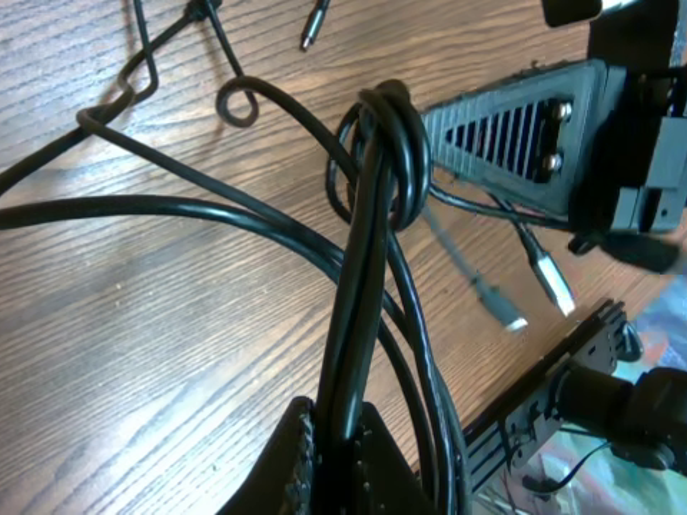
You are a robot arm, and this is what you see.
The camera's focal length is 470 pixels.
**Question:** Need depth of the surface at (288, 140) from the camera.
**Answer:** around 334 millimetres

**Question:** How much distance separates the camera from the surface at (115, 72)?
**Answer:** around 270 millimetres

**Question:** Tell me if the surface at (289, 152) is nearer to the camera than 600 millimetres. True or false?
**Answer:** true

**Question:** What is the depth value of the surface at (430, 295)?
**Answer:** around 425 millimetres

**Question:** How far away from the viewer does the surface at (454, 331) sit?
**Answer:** around 448 millimetres

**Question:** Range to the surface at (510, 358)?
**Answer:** around 499 millimetres

